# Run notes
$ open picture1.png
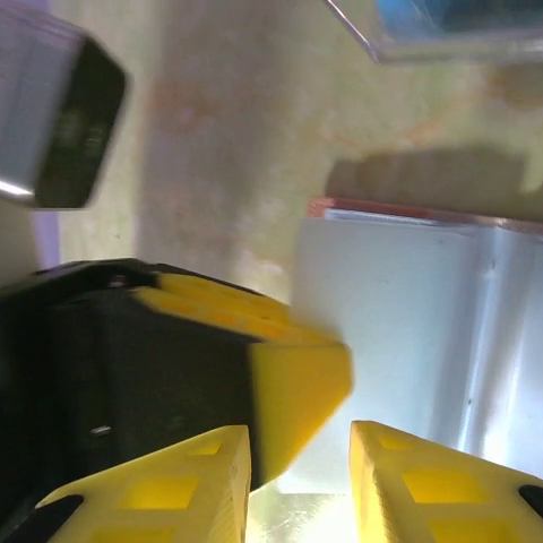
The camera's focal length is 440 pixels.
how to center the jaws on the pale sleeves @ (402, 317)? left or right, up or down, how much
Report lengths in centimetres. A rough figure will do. right: 3, up: 0
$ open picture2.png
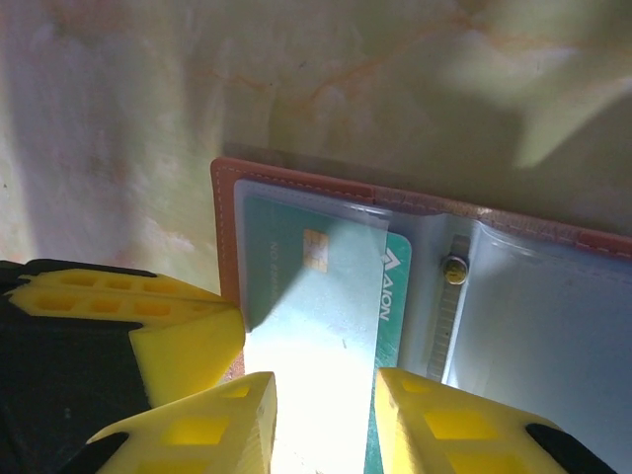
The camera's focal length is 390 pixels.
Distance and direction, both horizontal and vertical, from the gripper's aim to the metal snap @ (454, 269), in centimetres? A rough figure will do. right: 3, up: 3
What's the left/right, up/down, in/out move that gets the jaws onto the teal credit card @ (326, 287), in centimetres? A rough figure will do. right: 0, up: 2, forward: 2
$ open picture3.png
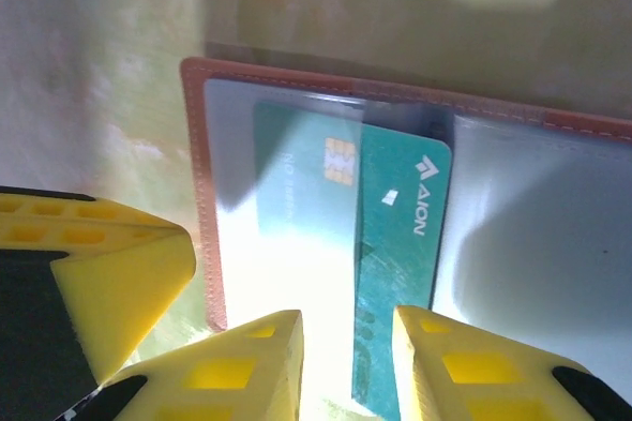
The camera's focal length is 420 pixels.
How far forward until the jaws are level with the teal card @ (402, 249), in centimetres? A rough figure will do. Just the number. 1
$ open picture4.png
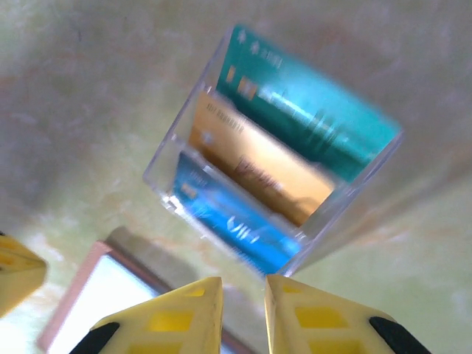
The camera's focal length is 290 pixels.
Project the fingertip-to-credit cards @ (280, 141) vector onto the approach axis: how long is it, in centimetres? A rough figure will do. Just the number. 9
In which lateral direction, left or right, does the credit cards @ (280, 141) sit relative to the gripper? right
